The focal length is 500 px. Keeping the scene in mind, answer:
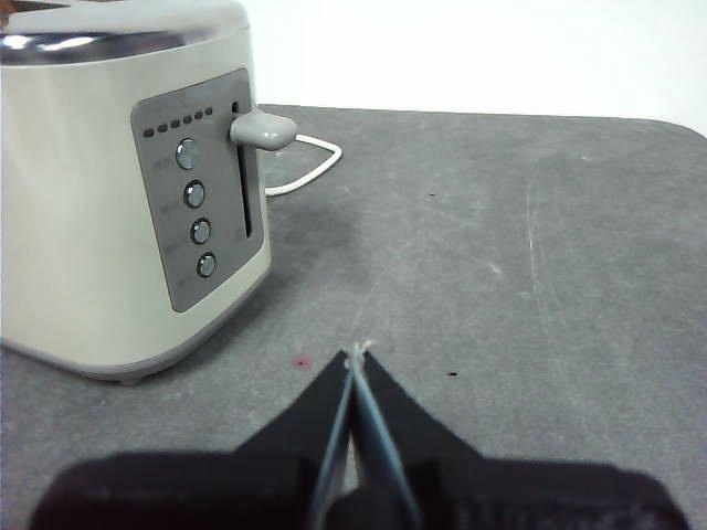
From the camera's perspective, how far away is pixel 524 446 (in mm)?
256

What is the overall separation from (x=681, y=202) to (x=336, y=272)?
363 millimetres

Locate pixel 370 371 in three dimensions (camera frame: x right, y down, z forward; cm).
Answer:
(0.2, 2.5, 11.5)

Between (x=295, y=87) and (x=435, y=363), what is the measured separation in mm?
572

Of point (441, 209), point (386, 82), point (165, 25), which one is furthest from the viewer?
point (386, 82)

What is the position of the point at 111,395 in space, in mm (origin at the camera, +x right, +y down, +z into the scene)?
(-138, 73, 275)

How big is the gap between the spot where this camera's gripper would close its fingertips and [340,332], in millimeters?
191

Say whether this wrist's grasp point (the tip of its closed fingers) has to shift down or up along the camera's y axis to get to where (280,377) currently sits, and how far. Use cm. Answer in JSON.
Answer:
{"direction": "down", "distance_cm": 4.0}

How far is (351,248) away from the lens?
0.412 metres

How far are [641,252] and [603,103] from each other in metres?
0.382

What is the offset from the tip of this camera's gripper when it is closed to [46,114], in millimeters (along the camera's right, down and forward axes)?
(-118, -82, 54)

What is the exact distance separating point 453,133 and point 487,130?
0.048 metres

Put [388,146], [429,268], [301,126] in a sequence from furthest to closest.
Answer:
[301,126] → [388,146] → [429,268]

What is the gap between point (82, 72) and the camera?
187 millimetres

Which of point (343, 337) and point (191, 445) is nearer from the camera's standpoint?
point (191, 445)

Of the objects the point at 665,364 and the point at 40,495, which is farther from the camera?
the point at 665,364

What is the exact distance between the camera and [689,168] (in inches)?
22.56

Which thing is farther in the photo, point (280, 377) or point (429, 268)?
point (429, 268)

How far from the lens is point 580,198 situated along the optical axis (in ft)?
1.647

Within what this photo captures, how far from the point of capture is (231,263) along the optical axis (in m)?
0.292

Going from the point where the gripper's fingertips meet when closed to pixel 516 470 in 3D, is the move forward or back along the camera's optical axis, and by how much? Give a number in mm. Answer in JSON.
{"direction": "back", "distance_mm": 76}

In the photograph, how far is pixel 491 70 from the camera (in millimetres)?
704

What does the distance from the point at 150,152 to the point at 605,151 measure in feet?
1.847

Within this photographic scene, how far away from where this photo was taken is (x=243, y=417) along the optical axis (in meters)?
0.266

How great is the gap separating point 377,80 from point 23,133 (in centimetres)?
60.2

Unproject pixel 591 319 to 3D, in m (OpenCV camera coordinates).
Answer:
(0.157, 0.039, 0.342)

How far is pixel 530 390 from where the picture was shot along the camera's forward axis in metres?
0.287
